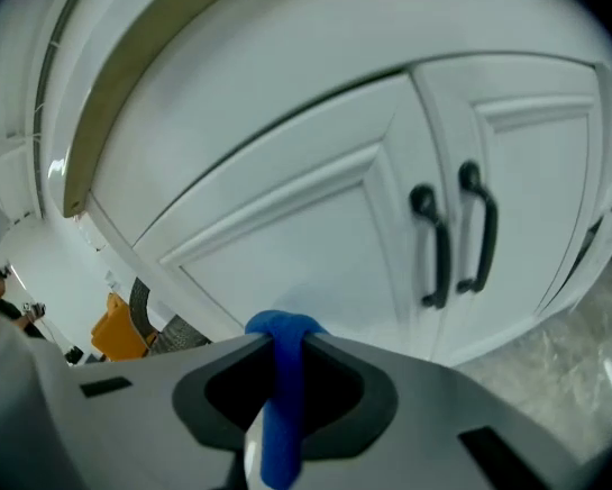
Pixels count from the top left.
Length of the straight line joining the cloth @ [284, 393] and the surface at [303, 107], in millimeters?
173 mm
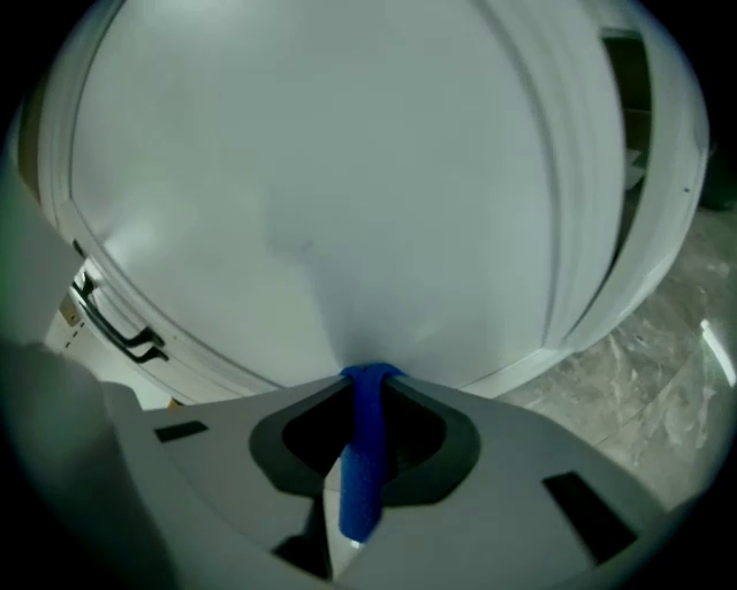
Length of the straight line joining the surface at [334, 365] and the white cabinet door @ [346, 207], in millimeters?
95 mm
